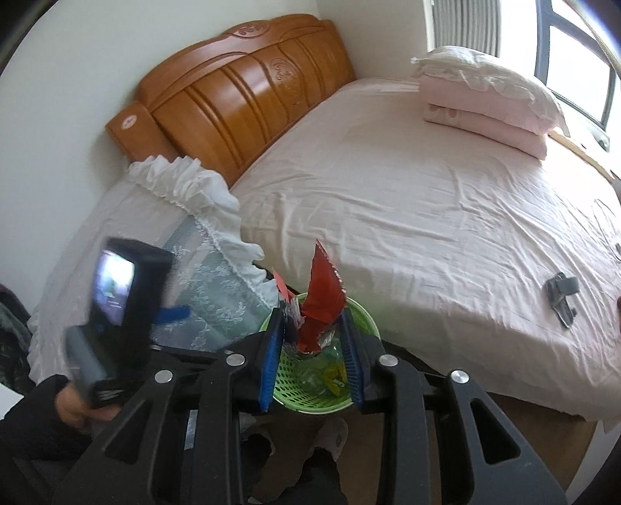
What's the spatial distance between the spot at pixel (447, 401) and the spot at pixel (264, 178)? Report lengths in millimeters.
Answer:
Approximately 876 millimeters.
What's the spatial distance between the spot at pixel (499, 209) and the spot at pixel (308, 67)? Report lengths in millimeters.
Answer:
Approximately 1106 millimeters.
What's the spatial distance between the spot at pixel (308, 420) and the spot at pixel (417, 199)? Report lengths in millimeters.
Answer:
Approximately 914 millimeters.
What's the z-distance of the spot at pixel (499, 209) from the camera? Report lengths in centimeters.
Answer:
Approximately 56.1 centimeters.
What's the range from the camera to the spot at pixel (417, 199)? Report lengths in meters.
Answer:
Approximately 0.648 meters.
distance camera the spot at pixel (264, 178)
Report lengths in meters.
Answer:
Approximately 0.839 meters.
